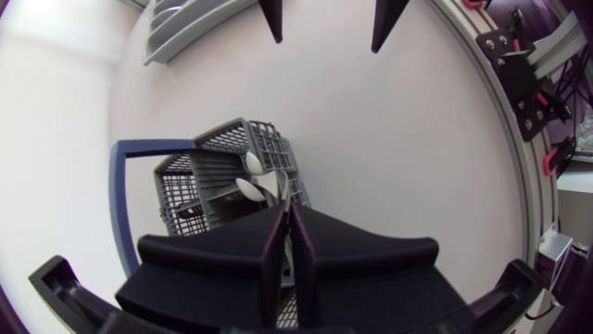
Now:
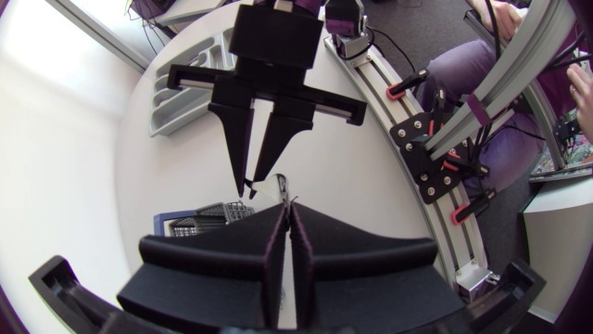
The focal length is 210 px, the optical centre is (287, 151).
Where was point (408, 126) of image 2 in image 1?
[494, 39]
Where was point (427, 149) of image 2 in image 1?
[530, 64]
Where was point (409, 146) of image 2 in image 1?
[500, 61]
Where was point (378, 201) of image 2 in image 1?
[469, 133]
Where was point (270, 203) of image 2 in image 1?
[315, 133]
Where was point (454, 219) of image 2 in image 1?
[546, 167]
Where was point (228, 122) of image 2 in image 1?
moved
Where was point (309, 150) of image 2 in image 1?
[371, 56]
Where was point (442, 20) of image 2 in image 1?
out of view
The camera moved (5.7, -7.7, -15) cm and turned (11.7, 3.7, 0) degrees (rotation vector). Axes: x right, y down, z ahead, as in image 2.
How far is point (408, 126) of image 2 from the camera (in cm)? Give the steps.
Same point in image 1: (494, 39)
Lens distortion: too large to triangulate
Estimated depth ≈ 34.7 cm
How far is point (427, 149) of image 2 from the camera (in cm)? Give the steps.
Same point in image 1: (530, 64)
Lens distortion: too large to triangulate
Estimated depth ≈ 28.0 cm
